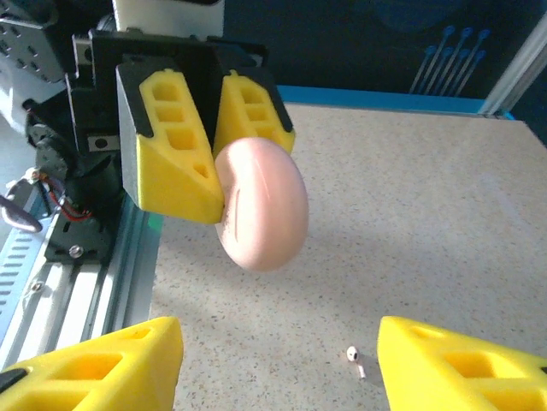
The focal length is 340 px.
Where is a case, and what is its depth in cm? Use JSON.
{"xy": [265, 205], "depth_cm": 10.4}
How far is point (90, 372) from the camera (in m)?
0.072
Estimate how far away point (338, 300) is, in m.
0.394
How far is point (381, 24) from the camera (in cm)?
61.1
